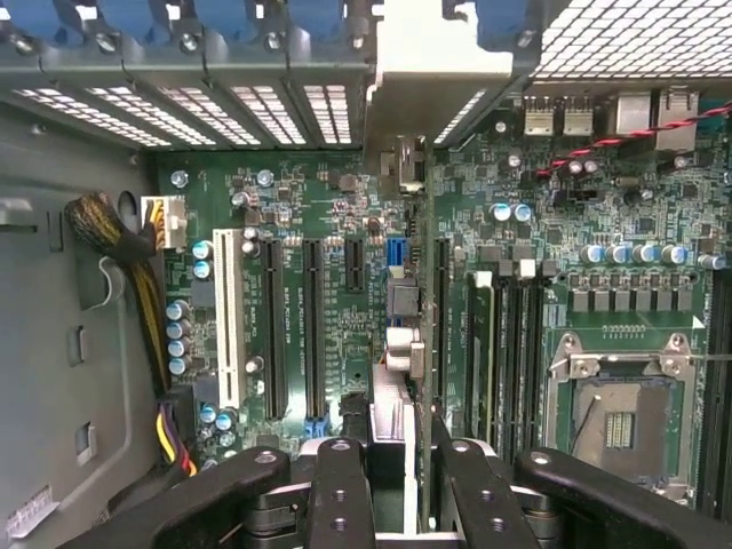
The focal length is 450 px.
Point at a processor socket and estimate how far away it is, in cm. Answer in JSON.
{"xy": [618, 423], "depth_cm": 23.0}
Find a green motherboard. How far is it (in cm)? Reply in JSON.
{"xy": [331, 193], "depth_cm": 21.9}
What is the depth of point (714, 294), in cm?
22.4
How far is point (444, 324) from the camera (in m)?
0.221
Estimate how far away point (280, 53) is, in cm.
10.9
